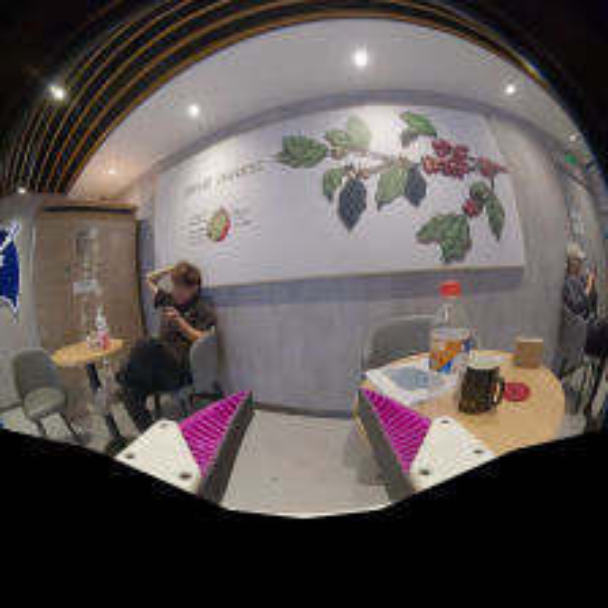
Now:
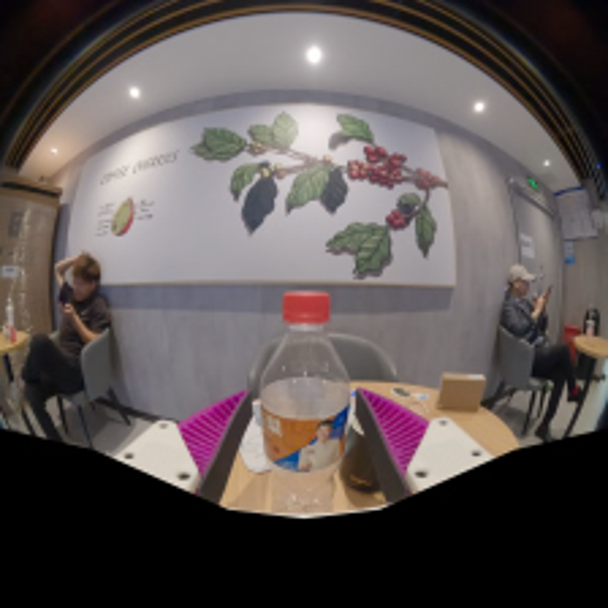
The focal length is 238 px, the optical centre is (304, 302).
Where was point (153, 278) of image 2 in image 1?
[260, 277]
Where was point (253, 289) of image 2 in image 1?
[356, 280]
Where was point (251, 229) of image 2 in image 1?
[348, 227]
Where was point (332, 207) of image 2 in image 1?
[416, 201]
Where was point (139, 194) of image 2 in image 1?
[231, 203]
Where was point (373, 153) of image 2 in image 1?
[440, 147]
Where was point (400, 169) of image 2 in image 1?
[465, 160]
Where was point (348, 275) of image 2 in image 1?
[437, 262]
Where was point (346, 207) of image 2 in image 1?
[427, 200]
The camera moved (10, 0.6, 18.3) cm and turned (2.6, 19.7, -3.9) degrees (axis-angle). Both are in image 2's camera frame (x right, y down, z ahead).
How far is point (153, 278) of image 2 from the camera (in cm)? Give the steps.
Same point in image 1: (260, 277)
Lens distortion: too large to triangulate
Depth ~ 121.3 cm
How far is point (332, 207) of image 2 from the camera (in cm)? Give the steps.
Same point in image 1: (416, 201)
Lens distortion: too large to triangulate
Depth ~ 122.7 cm
